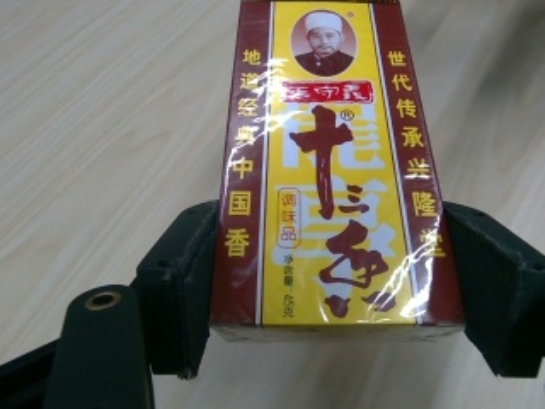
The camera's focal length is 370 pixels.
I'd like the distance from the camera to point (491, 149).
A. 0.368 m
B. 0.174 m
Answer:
B
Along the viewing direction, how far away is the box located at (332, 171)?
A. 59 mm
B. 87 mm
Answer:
B
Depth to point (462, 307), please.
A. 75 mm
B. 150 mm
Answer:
A
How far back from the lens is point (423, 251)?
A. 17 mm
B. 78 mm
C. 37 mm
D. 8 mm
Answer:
B
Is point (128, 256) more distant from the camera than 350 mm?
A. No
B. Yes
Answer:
A
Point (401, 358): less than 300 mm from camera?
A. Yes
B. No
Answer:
A
